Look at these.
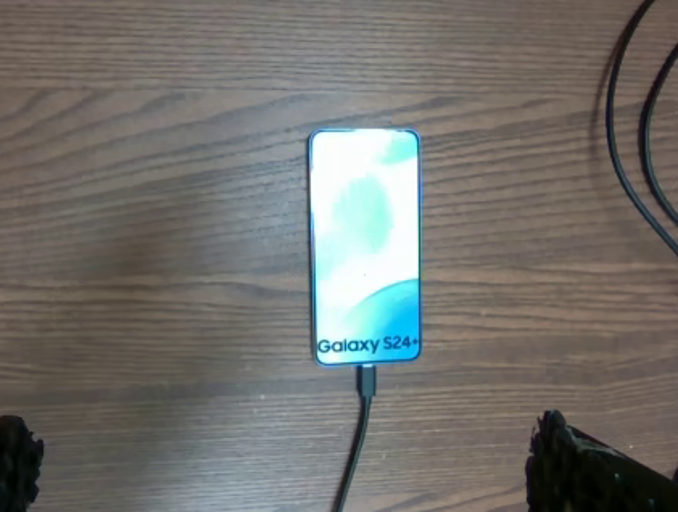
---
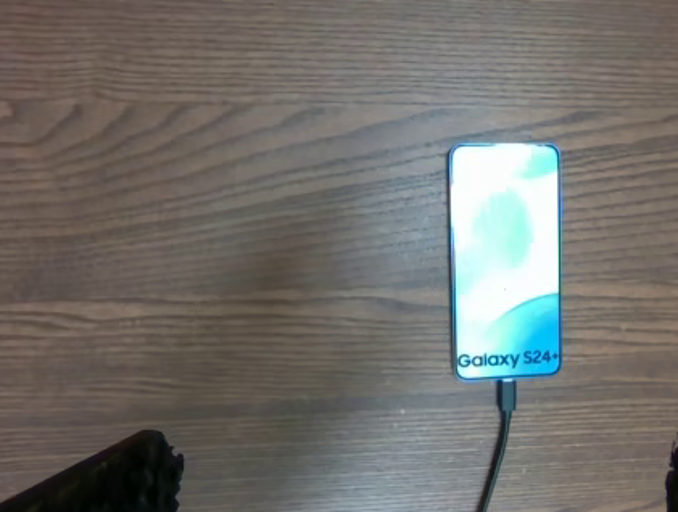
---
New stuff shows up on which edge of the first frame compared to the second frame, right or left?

right

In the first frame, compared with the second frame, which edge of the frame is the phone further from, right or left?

right

